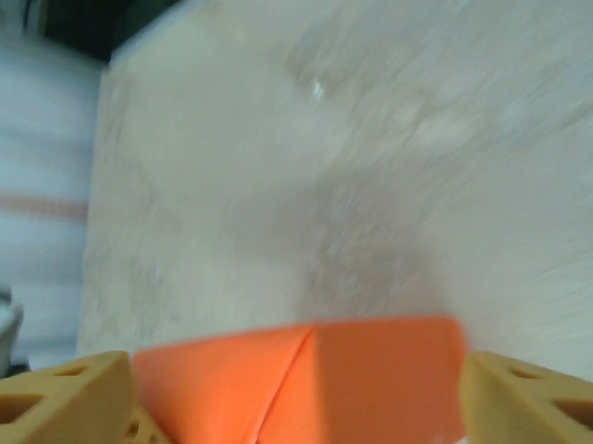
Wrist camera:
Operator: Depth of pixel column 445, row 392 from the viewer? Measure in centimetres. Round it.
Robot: 23 cm
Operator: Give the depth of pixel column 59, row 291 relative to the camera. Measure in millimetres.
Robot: 692 mm
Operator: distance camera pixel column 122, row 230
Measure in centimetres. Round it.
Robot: 60 cm
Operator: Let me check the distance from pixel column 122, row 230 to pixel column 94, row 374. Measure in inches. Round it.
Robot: 22 in
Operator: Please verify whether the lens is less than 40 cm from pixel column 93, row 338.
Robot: No
